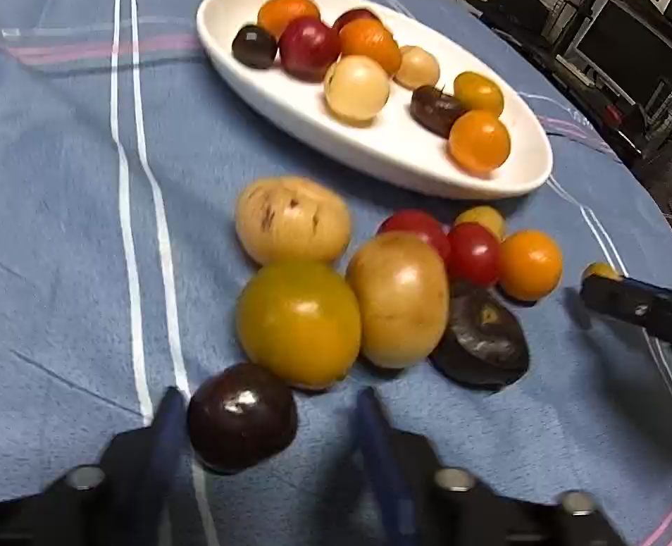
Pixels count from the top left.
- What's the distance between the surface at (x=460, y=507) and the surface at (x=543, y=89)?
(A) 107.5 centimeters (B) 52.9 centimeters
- (B)
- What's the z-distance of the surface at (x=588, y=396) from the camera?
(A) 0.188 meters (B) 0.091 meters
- (A)
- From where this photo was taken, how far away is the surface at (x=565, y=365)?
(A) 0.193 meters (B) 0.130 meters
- (A)
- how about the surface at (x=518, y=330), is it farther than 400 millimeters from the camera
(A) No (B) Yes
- (A)
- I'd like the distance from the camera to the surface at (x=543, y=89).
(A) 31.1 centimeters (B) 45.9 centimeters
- (B)
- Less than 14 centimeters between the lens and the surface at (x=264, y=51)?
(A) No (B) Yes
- (A)
